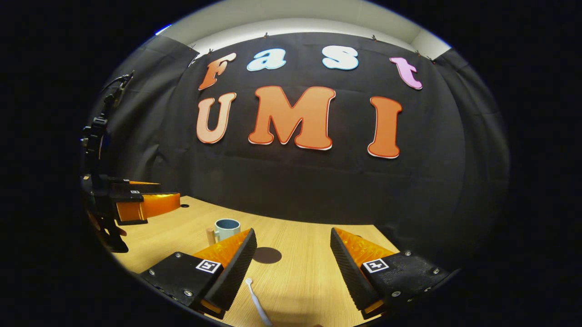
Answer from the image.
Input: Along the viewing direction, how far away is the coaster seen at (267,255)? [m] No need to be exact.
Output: 0.33
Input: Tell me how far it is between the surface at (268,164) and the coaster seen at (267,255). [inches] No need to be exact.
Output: 15
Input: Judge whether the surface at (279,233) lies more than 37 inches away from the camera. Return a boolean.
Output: false
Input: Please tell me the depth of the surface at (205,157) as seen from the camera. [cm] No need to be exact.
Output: 64
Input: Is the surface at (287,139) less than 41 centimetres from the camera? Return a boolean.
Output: false
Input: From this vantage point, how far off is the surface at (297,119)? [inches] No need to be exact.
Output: 21
